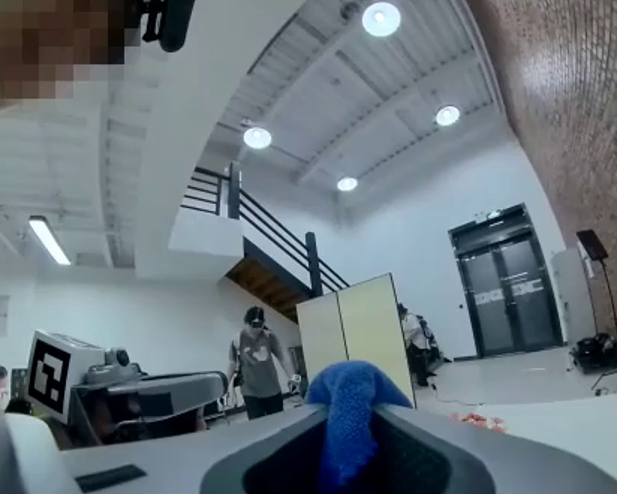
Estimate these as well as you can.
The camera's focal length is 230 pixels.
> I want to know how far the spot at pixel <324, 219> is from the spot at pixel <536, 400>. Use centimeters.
Looks like 621.3 cm.
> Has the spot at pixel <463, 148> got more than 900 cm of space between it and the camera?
No.
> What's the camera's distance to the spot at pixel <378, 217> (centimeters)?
637.5 cm from the camera.
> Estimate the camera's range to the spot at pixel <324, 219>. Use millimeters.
It's about 6651 mm away.
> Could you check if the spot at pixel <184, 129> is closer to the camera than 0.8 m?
No.
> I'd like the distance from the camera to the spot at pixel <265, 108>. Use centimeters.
The depth is 479.5 cm.
